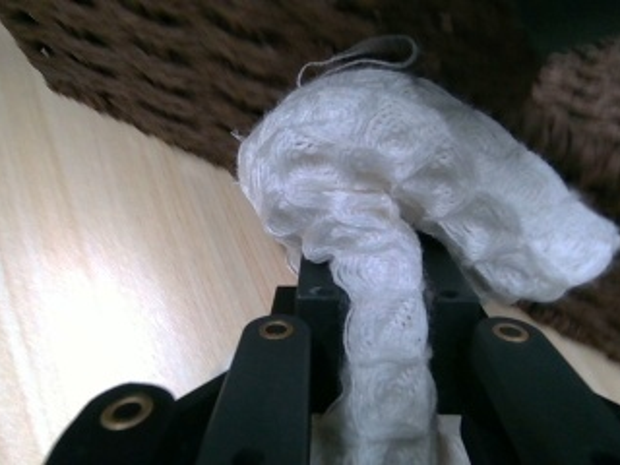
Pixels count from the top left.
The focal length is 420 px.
Checking: how far is pixel x=138, y=320 from the bunched white cloth at pixel x=402, y=194? I need it in inches. Answer in a sentence.
In the real scene, pixel x=138, y=320 and the bunched white cloth at pixel x=402, y=194 are separated by 3.3 inches, point to point.
Tell me the distance from the viewpoint to pixel x=84, y=24. I need it in inches. Answer in a sentence.
Pixel x=84, y=24 is at a depth of 4.5 inches.
Compared with the bunched white cloth at pixel x=402, y=194, is pixel x=76, y=326 closer to the camera? True or false?
False.
What depth would a depth sensor at the camera report for pixel x=121, y=434? I need it in inches. Answer in a sentence.
Measured from the camera, pixel x=121, y=434 is 2.1 inches away.
How much distance separates the camera from pixel x=138, y=320? I need it in inches. Answer in a sentence.
The photo places pixel x=138, y=320 at a depth of 4.8 inches.
Depth estimate for pixel x=467, y=152, please. I need it in inches. Answer in a sentence.
From the look of it, pixel x=467, y=152 is 2.8 inches from the camera.
Give me the range from the camera to pixel x=349, y=97. I need it in inches. Answer in a sentence.
From where the picture was taken, pixel x=349, y=97 is about 2.8 inches away.
If I drew a straight line from pixel x=467, y=152 to pixel x=84, y=24, how long would it be? I need it in inches. Answer in a sentence.
From pixel x=467, y=152 to pixel x=84, y=24 it is 4.2 inches.
